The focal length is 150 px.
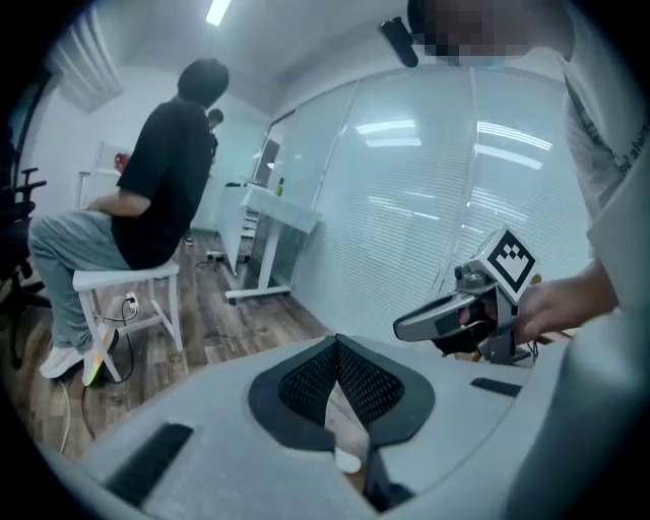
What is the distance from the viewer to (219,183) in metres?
2.060

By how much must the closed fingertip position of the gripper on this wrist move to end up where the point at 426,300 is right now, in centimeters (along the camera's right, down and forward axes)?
(50.7, 16.0, 62.5)

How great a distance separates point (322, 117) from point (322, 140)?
0.381 m

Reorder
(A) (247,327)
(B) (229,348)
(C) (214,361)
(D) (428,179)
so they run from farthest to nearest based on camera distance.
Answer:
(A) (247,327) > (D) (428,179) > (B) (229,348) > (C) (214,361)

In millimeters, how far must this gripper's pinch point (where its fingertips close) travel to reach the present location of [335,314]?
1050

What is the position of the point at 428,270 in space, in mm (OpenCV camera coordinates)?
(520, 55, 735)

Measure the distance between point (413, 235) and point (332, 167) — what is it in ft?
2.867

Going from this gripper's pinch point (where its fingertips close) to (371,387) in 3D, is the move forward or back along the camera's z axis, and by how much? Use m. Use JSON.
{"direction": "back", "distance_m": 0.039}

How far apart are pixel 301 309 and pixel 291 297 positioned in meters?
0.191

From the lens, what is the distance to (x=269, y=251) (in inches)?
42.76

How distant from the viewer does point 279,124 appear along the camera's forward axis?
2.083m

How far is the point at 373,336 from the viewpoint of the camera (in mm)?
914

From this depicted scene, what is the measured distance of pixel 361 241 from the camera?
39.34 inches

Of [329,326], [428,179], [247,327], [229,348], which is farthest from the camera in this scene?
[329,326]

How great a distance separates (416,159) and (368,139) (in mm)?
440

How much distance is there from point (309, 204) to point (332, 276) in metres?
0.681

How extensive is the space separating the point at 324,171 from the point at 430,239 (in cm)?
101.1

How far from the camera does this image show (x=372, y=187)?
3.130 ft

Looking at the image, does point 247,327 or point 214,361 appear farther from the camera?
point 247,327

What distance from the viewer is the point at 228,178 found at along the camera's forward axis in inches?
83.49

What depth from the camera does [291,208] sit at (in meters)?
0.966

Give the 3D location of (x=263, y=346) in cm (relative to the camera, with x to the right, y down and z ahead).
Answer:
(-36.5, 47.7, 74.4)

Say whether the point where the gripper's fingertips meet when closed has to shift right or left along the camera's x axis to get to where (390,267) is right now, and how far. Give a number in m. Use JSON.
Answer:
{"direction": "right", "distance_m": 0.349}

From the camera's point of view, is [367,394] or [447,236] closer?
[367,394]

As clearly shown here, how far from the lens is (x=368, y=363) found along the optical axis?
0.245 ft

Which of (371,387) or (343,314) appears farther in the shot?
(343,314)

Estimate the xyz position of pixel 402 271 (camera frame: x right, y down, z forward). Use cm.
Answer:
(41.3, 6.5, 82.4)
